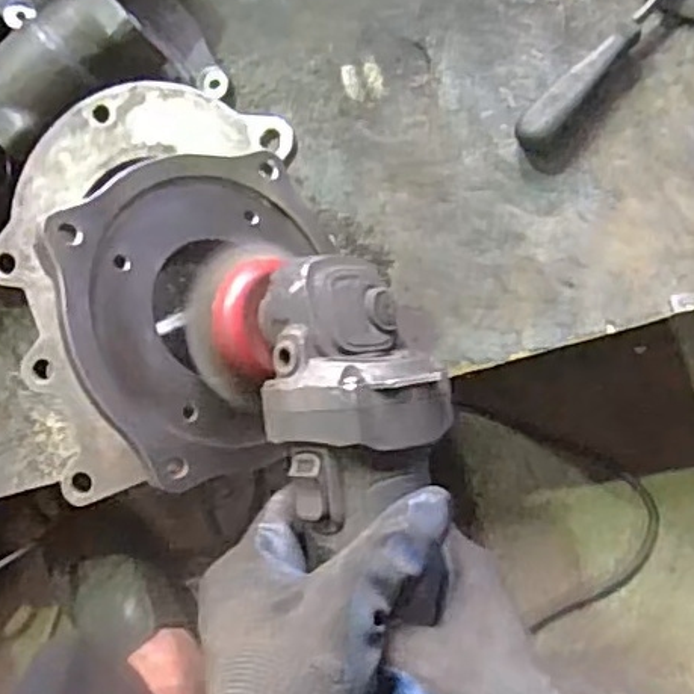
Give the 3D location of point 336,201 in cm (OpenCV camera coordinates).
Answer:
(-0.8, -11.0, 65.0)

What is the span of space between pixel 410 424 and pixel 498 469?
1.348ft

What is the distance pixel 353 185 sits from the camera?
0.648m

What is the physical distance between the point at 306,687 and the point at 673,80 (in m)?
0.512

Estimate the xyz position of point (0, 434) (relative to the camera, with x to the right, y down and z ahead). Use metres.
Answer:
(-0.275, 0.070, 0.680)

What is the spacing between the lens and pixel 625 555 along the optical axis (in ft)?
2.402

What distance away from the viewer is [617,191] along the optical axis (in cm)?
61.4

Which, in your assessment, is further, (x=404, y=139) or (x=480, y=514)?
(x=480, y=514)

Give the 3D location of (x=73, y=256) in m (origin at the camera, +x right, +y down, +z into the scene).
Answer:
(-0.122, -0.040, 0.382)

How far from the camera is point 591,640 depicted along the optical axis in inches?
28.91

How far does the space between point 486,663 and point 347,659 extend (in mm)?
62

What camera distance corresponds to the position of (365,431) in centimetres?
34.0

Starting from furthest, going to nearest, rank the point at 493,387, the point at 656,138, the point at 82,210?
1. the point at 493,387
2. the point at 656,138
3. the point at 82,210

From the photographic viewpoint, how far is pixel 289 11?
669 mm

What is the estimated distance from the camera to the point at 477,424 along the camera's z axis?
2.423ft

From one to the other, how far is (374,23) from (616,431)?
40.1cm

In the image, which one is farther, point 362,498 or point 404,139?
point 404,139

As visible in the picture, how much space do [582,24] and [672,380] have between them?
30.3 cm

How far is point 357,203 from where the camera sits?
0.646 meters

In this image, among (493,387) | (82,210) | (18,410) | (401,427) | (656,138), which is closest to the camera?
(401,427)

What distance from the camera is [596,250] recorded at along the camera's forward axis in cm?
61.4

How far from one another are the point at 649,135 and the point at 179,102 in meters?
0.334

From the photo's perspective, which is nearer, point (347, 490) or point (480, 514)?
point (347, 490)
